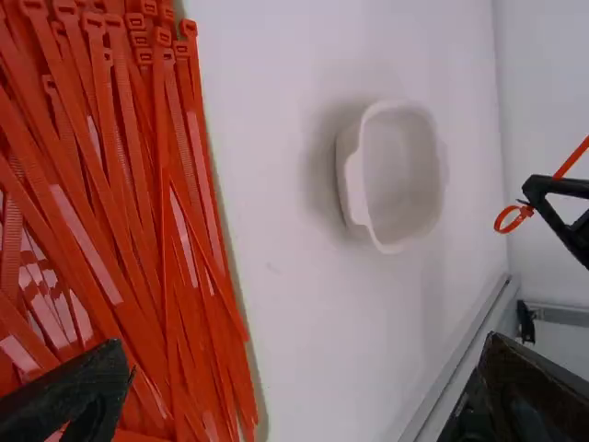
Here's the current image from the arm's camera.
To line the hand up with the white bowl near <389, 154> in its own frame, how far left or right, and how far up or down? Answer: Right: 10.2cm, down: 3.9cm.
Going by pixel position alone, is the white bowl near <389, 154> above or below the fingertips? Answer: Above.
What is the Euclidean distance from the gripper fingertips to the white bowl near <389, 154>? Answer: ~36.2cm.
